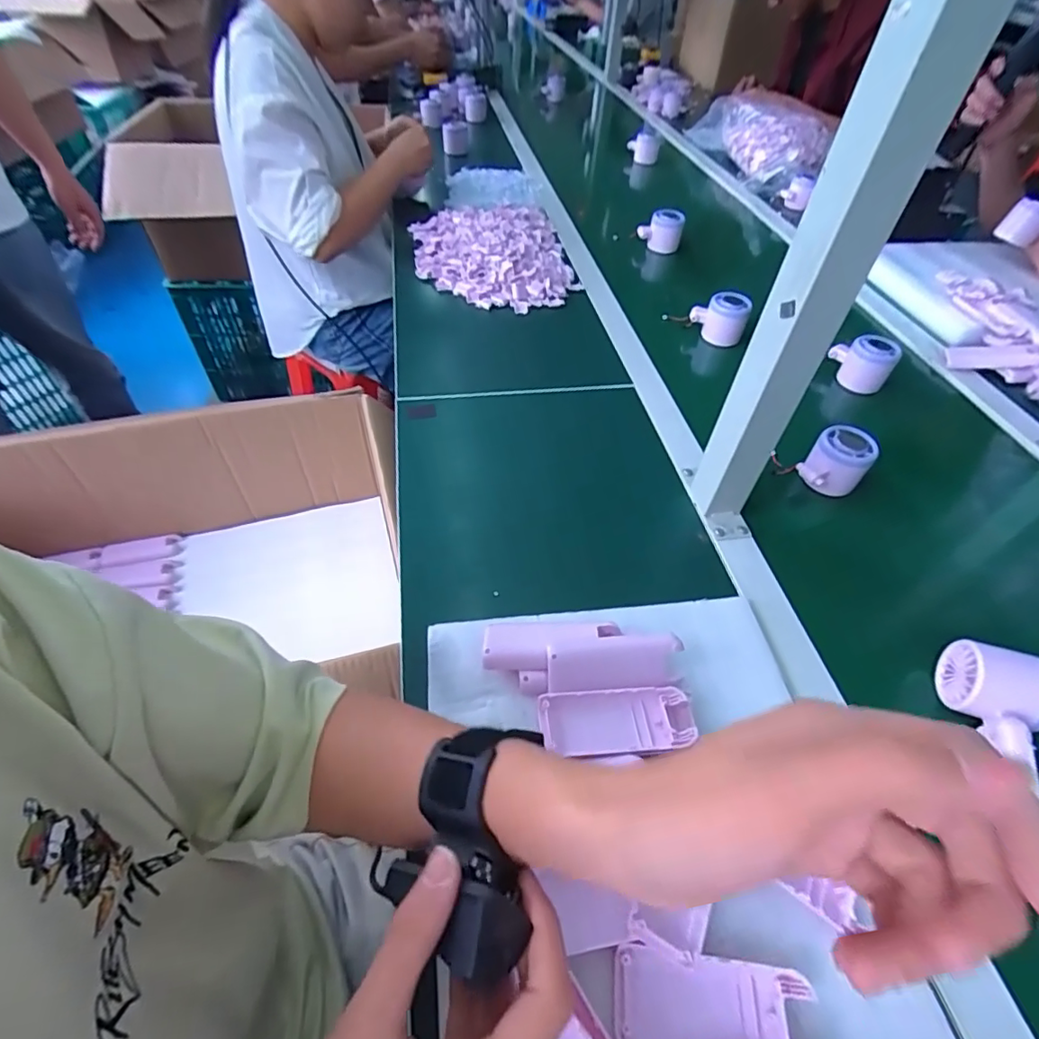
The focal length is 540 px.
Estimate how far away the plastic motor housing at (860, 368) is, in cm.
69.6
